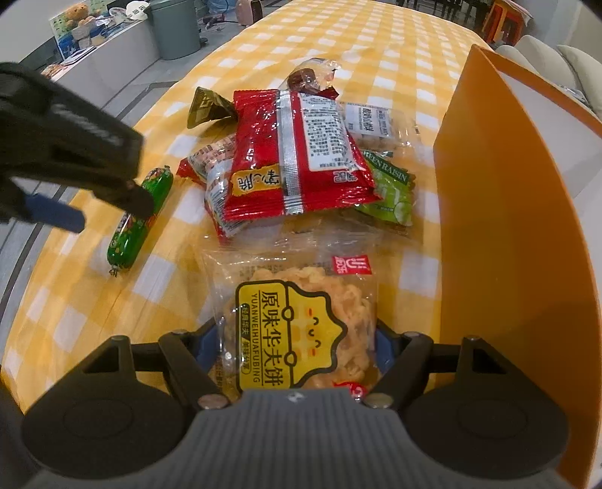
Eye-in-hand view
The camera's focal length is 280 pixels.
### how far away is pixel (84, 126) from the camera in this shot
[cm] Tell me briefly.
Close to 6.1 cm.

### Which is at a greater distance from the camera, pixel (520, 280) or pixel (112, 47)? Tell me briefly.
Pixel (112, 47) is more distant.

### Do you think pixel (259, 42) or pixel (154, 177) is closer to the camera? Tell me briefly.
pixel (154, 177)

